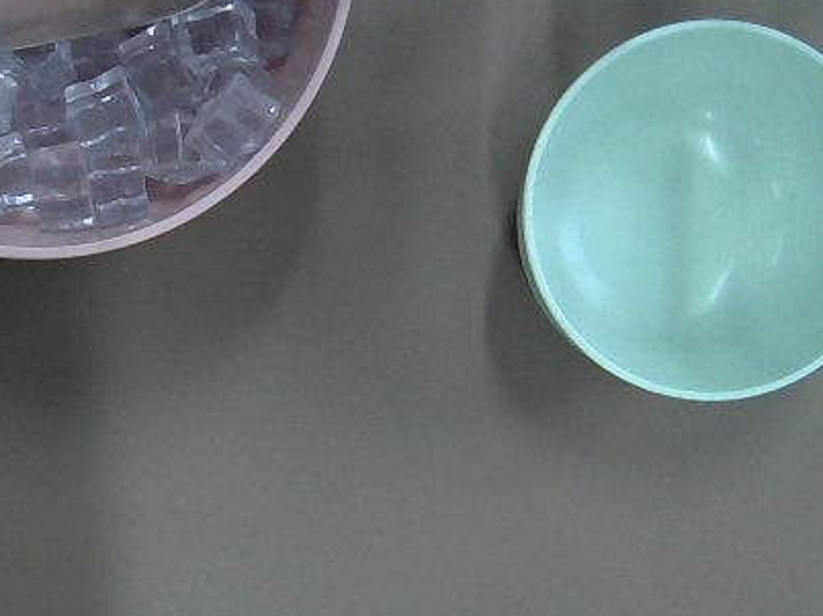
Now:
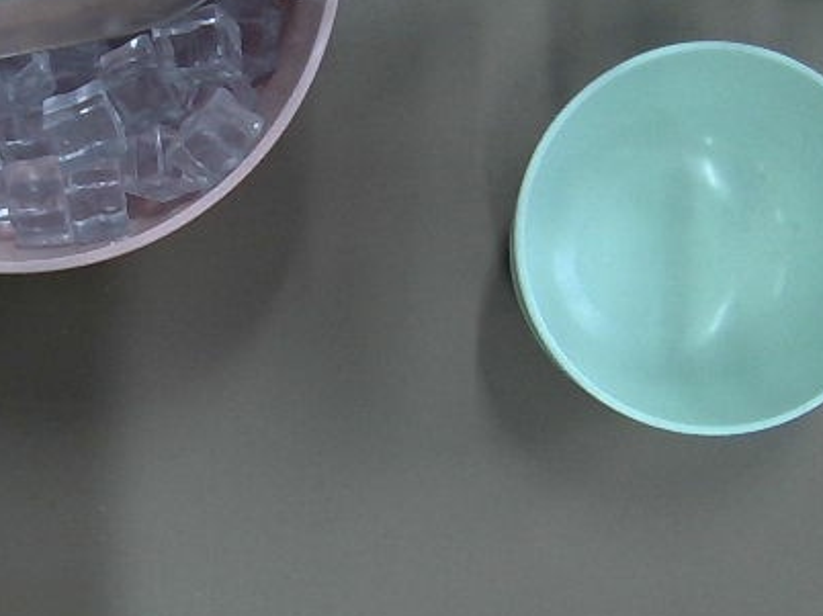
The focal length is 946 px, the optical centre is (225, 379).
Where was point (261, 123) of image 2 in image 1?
[277, 107]
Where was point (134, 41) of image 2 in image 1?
[151, 29]
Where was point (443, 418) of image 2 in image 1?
[453, 390]
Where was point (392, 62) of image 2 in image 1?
[399, 43]
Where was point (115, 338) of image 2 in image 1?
[134, 318]
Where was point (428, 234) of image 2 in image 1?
[437, 211]
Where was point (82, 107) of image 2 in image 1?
[104, 95]
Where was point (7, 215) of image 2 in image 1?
[31, 201]
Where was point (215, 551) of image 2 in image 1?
[236, 522]
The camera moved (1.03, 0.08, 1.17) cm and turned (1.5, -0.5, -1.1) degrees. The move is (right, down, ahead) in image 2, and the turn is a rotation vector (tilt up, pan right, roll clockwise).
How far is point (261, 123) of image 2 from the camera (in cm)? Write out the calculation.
In image 1: (277, 107)
Lens distortion: small
Without the rotation = (277, 107) rotated by (-1.5, 0.5, 1.1) degrees = (290, 135)
Parallax in x = 290 - 261 = 29 px
Pixels from centre = 290 - 225 = 65 px
Depth = (focal length * move right - pixels from centre * move ahead) / parallax = (946 * 1.03 - 65 * 1.17) / 29 = (974.38 - 76.05) / 29 = 898.33 / 29 = 31.0 cm
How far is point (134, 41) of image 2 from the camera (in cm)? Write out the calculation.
In image 1: (151, 29)
Lens distortion: small
Without the rotation = (151, 29) rotated by (-1.5, 0.5, 1.1) degrees = (166, 56)
Parallax in x = 166 - 134 = 32 px
Pixels from centre = 166 - 225 = -59 px
Depth = (focal length * move right - pixels from centre * move ahead) / parallax = (946 * 1.03 - (-59) * 1.17) / 32 = (974.38 - (-69.03)) / 32 = 1043.41 / 32 = 32.6 cm
